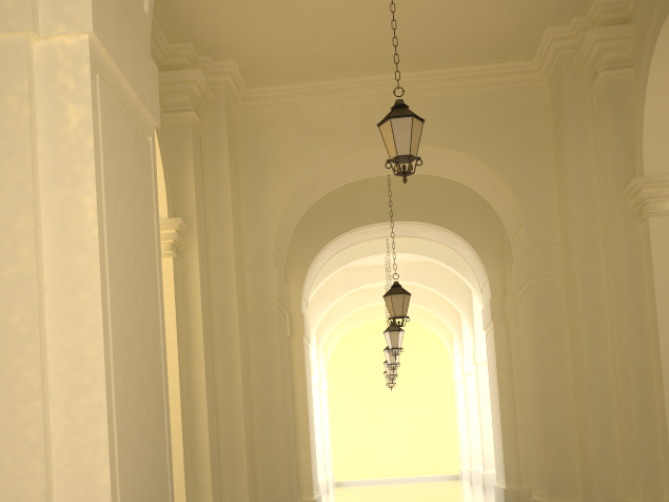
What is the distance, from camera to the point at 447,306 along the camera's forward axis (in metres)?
30.6

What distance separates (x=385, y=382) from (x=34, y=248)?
1392 inches

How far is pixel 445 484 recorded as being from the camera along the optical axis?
29.4 m

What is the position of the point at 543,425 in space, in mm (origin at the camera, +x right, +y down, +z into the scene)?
(2899, 2411, 12726)

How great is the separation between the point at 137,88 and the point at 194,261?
19.5 ft

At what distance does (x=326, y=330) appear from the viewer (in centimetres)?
3067

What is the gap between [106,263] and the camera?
16.1 feet

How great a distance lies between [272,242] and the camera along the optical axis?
44.2 ft

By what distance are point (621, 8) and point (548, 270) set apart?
3.42 metres

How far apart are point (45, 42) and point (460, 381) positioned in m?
30.0

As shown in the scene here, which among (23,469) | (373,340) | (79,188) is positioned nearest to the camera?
(23,469)

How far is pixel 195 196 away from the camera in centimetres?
1184

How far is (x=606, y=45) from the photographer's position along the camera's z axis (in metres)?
11.8

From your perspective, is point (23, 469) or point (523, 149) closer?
point (23, 469)

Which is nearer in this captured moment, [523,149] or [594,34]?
[594,34]

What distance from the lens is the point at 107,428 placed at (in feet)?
15.0

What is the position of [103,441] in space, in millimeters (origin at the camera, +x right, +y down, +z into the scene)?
(-1170, 955, 4553)

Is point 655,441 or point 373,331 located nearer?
point 655,441

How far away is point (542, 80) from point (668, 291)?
408cm

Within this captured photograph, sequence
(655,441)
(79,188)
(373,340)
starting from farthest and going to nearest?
1. (373,340)
2. (655,441)
3. (79,188)

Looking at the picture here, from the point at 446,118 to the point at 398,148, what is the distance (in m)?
4.09

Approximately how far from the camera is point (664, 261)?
11.0m

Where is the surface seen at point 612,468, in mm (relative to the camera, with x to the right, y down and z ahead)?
(3533, 2749, 11587)
